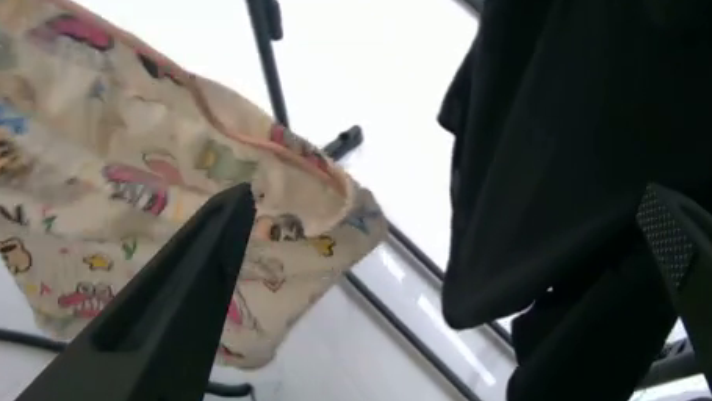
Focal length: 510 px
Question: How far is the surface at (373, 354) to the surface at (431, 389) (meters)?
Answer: 0.146 meters

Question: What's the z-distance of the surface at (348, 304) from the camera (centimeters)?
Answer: 115.2 centimeters

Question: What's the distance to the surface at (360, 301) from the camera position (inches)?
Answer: 45.6 inches

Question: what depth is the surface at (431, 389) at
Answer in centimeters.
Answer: 108.3 centimeters

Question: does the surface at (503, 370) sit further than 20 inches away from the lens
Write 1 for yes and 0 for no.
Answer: 1

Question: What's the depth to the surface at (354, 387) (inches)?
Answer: 42.3 inches

